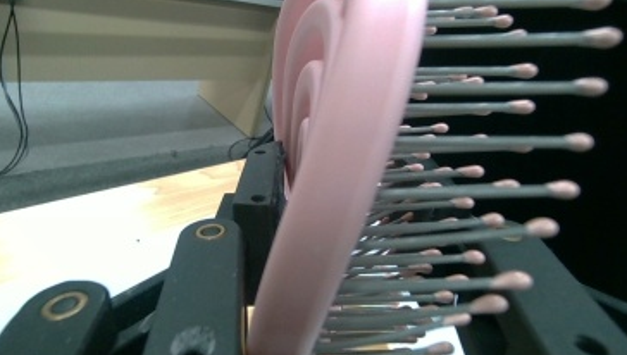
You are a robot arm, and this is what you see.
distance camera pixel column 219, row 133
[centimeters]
188.1
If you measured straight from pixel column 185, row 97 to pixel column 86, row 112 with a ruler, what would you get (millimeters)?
551
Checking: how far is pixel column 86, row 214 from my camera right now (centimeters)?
34.5
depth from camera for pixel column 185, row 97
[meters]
2.122
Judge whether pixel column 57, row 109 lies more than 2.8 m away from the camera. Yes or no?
no
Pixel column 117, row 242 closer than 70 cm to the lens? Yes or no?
yes
